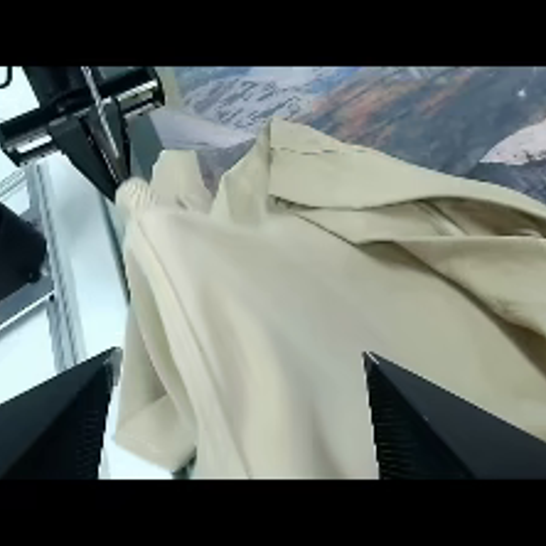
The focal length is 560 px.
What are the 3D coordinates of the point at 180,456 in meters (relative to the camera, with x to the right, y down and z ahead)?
(-0.083, 0.166, 0.500)

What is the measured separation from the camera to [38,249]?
2.362ft

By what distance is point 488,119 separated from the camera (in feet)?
1.910

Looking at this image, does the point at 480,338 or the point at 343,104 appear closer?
the point at 480,338

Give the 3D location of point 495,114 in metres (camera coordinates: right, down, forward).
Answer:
(0.218, -0.155, 0.581)

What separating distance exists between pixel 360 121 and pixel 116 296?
1.131 feet

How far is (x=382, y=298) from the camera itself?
1.669 feet

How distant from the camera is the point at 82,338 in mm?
641

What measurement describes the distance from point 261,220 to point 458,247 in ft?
0.678

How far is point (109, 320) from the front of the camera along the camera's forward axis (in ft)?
2.106

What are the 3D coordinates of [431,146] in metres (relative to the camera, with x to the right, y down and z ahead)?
(0.160, -0.128, 0.591)

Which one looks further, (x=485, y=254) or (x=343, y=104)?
(x=343, y=104)

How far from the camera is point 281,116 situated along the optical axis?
0.711 m

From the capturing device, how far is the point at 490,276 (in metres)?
0.475

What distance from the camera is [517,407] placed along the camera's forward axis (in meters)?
0.420

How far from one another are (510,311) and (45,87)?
426 millimetres

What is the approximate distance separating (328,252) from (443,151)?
0.155m

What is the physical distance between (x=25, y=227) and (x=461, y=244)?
0.527m

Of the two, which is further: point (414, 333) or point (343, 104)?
point (343, 104)

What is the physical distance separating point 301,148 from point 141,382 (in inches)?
12.35

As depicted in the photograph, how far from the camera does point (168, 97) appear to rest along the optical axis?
841mm
